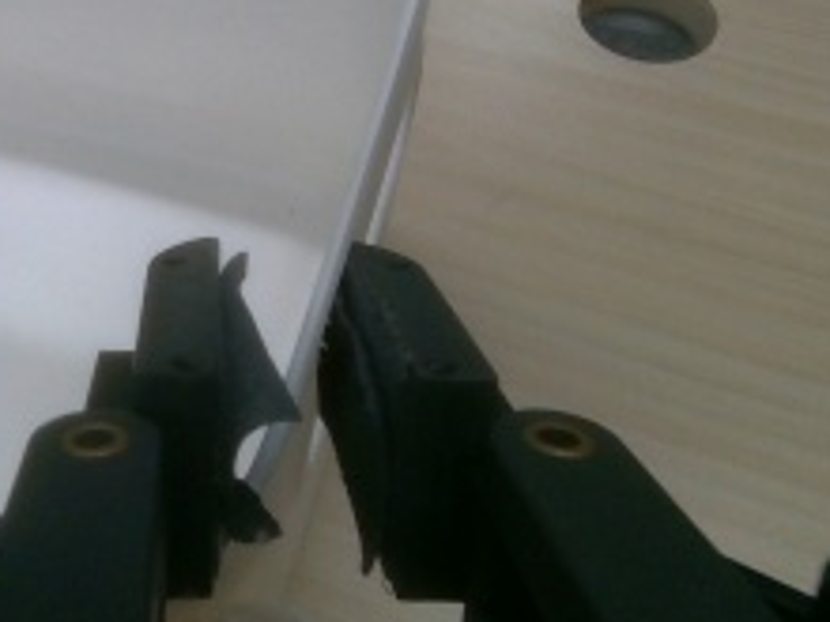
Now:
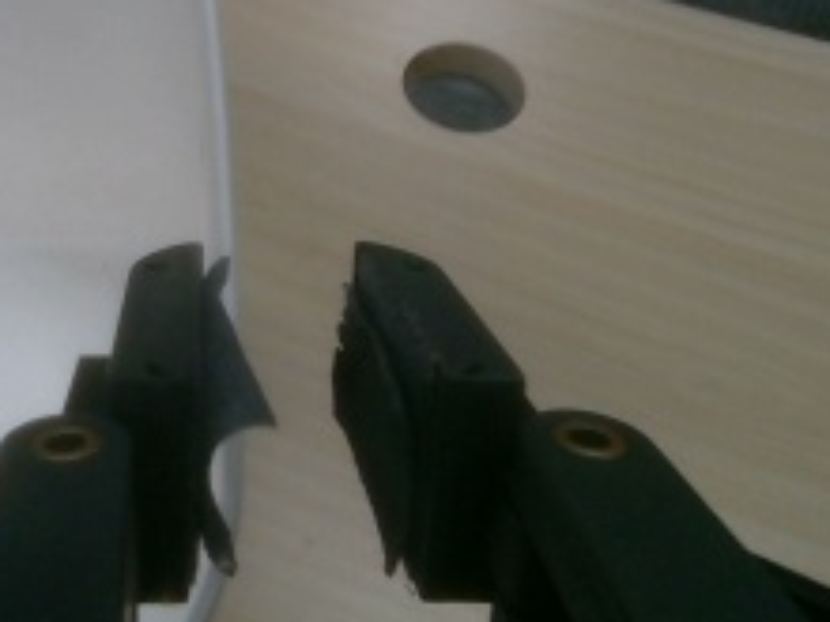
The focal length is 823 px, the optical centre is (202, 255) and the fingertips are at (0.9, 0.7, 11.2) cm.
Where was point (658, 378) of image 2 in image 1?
out of view
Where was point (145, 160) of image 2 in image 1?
[338, 95]
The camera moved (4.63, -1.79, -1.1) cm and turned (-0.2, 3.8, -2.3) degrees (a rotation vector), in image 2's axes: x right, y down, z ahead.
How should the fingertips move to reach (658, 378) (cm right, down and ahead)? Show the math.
Same point in image 1: out of view, so can't triangulate
Depth ≈ 26.8 cm
Right of the camera ≈ 15.0 cm
Down from the camera ≈ 4.0 cm
From the fingertips = (right, down, depth) - fingertips = (15.0, 4.0, 26.8) - (0.9, 0.7, 11.2) = (14.1, 3.3, 15.6) cm
Between the fingers? no
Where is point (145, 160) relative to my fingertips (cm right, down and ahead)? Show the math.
Same point in image 1: (338, 95)
Lens distortion: small
With the camera's turn undone = (338, 95) rotated by (0.2, -3.8, 2.3) degrees = (289, 98)
Parallax in x = 289 - 145 = 144 px
Pixels from centre = 289 - 202 = 87 px
Depth = (focal length · move right - pixels from centre · move ahead) / parallax = (823 · 4.63 - 87 · (-1.1)) / 144 = (3810.49 - (-95.7)) / 144 = 3906.19 / 144 = 27.1 cm
Right of the camera = (x - centre x) · depth / focal length = (145 - 202) · 27.1 / 823 = -1.9 cm
Down from the camera = (y - centre y) · depth / focal length = (160 - 255) · 27.1 / 823 = -3.1 cm
From the fingertips = (right, down, depth) - fingertips = (-1.9, -3.1, 27.1) - (0.9, 0.7, 11.2) = (-2.8, -3.8, 15.9) cm
Between the fingers? no
